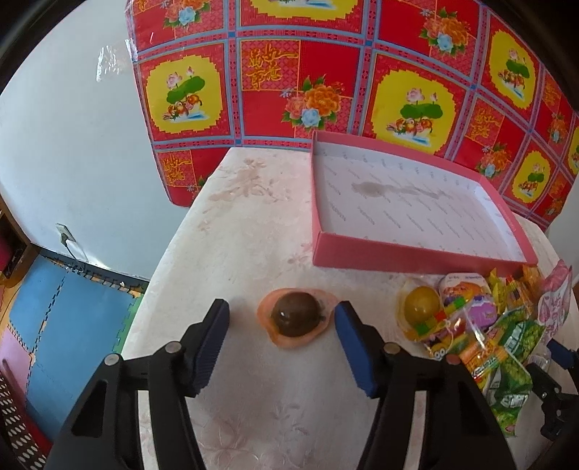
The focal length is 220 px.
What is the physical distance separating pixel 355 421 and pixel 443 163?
32.2cm

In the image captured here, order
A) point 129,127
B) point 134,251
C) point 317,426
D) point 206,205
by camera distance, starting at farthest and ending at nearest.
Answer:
point 134,251, point 129,127, point 206,205, point 317,426

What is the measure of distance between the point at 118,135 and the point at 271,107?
289mm

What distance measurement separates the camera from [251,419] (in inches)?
3.43

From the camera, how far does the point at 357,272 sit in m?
0.15

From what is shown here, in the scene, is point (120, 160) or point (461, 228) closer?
point (461, 228)

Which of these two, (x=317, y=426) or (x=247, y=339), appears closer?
(x=317, y=426)

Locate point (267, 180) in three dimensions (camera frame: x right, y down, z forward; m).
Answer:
(-0.015, -0.066, 0.217)

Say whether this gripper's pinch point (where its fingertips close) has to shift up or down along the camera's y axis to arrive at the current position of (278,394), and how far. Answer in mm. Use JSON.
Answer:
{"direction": "down", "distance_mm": 44}

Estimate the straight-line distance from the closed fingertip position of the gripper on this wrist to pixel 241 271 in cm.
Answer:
3.6

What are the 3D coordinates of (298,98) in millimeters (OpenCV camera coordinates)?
(18, -173, 216)

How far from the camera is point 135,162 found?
320 millimetres

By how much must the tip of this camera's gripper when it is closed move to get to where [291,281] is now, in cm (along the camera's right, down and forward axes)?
(0.6, -1.2, 1.4)

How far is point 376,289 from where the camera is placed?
142 mm

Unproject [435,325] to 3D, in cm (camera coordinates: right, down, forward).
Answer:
(9.2, 4.8, 10.4)

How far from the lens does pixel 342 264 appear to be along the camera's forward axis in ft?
0.49

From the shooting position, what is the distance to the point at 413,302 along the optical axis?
122 millimetres

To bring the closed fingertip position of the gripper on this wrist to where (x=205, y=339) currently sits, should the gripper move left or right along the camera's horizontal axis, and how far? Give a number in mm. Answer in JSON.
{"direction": "left", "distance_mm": 31}

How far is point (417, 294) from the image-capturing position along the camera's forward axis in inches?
4.85

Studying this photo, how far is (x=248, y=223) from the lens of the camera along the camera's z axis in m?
0.18

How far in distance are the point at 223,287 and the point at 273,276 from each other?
3.4cm

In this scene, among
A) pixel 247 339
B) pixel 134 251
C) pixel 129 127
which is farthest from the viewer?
pixel 134 251

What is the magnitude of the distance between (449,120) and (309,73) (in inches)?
7.51

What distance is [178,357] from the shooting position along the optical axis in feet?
0.22

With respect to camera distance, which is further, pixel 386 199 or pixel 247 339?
pixel 386 199

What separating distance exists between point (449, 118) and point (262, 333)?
1.060ft

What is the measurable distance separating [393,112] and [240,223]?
226 mm
